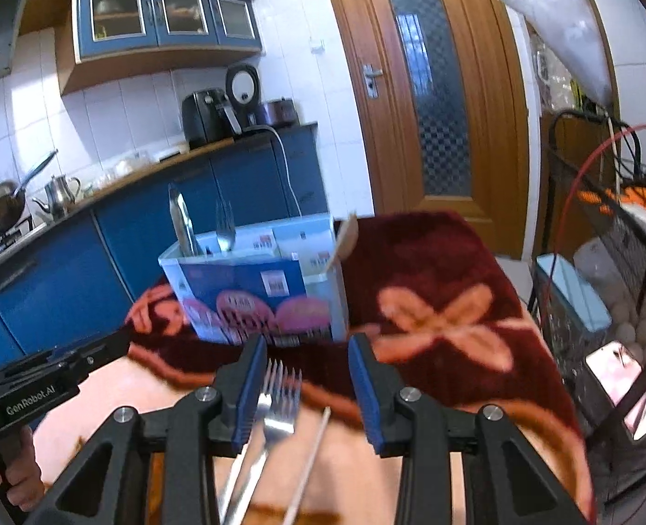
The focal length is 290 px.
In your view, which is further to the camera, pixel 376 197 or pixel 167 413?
pixel 376 197

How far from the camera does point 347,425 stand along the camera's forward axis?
0.195 meters

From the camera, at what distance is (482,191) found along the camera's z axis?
4.083 feet

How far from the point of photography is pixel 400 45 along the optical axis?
1032 millimetres

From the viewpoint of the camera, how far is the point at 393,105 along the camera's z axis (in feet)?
4.008

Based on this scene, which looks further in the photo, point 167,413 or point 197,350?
point 197,350

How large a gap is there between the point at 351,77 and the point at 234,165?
30.64 inches

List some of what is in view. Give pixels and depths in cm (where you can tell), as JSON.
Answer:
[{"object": "wire rack", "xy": [606, 272]}, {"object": "thin metal stick", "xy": [310, 462], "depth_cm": 17.0}]

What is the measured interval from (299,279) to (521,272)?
143.3 centimetres

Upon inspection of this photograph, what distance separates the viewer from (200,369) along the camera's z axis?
270 millimetres

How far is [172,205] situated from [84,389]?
27.8 cm

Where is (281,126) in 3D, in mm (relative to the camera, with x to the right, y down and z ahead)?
(-208, -705, 1341)

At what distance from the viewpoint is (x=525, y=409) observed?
0.524ft

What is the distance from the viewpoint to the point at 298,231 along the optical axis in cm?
29.6

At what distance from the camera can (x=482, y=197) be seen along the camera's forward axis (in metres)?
1.260

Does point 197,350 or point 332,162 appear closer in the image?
point 197,350

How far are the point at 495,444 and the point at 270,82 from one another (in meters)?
1.800

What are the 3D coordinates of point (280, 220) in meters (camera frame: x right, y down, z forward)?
(-0.197, -0.199, 1.310)
